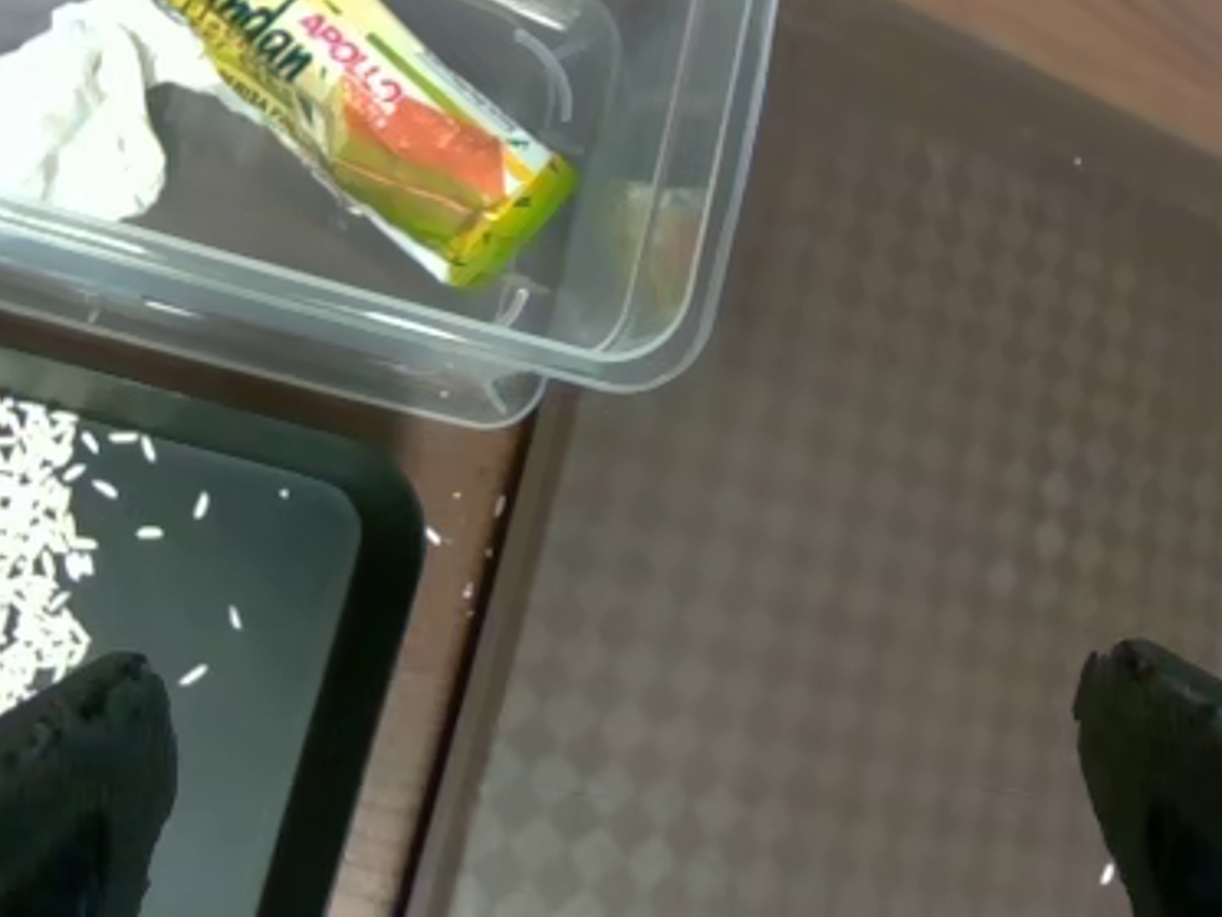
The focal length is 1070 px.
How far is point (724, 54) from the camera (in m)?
0.246
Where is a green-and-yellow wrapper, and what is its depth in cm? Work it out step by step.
Position in the image: (333, 57)
Opposite edges: (269, 124), (382, 6)
Size in pixels = sqrt((382 - 269)^2 + (124 - 6)^2) = 163 px
Real size ≈ 4.4 cm
Distance from the camera = focal length * real size / size in pixels = 1070 * 4.4 / 163 = 28.9 cm
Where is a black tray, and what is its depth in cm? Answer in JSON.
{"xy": [271, 622], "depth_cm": 28.2}
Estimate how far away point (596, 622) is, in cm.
31.3
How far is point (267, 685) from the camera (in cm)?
27.9
